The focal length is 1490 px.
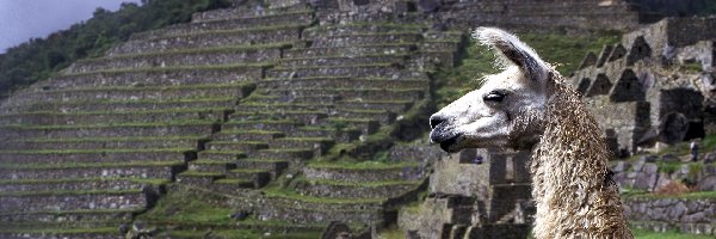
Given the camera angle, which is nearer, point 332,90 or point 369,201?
point 369,201

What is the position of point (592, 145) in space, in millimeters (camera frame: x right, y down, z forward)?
(842, 92, 5359)

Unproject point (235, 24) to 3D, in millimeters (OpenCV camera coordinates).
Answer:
(-4466, -3464, 54531)

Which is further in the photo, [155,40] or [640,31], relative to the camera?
[155,40]

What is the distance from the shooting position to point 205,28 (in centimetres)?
5547

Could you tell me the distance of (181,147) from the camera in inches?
1754

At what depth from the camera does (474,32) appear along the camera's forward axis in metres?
5.91

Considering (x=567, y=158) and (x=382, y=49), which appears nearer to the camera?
(x=567, y=158)

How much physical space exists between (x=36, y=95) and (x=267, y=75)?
9.34m

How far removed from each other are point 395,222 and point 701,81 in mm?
8143

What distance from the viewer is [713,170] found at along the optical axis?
69.3 feet

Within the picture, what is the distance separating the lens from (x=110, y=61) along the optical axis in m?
54.2

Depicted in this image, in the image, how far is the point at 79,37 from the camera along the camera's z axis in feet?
204

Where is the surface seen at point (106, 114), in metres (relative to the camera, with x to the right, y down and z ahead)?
(-8.21, -0.18, 48.78)

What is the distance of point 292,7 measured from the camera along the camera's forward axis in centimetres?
5500

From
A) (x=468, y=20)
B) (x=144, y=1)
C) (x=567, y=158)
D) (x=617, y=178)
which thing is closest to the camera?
(x=567, y=158)

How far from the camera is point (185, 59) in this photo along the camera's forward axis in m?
52.5

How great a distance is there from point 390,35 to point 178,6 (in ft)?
50.1

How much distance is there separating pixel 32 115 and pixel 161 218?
482 inches

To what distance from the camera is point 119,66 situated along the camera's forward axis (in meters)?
53.8

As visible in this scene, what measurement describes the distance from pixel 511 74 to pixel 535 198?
1.55 ft

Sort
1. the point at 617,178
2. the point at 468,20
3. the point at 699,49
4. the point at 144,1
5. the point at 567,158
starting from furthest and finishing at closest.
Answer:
the point at 144,1 → the point at 468,20 → the point at 699,49 → the point at 617,178 → the point at 567,158

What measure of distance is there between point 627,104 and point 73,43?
37.6m
